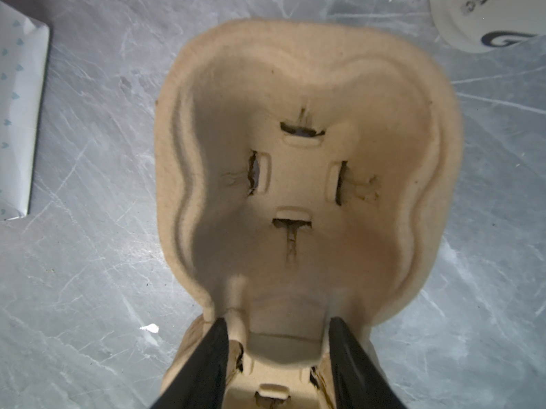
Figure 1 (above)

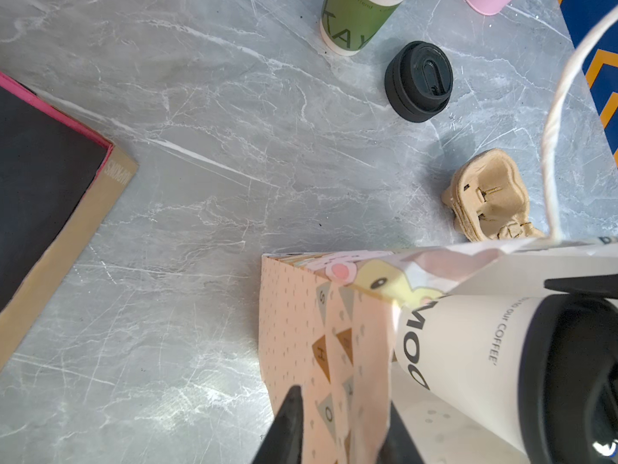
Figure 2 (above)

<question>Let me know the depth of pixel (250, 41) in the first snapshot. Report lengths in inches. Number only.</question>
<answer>2.8</answer>
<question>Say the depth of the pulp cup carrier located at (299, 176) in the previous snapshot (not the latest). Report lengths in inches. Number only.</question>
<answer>4.7</answer>
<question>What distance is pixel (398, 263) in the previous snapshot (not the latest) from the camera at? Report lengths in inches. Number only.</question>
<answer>3.5</answer>
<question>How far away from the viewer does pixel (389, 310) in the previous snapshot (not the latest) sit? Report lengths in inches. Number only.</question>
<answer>3.5</answer>
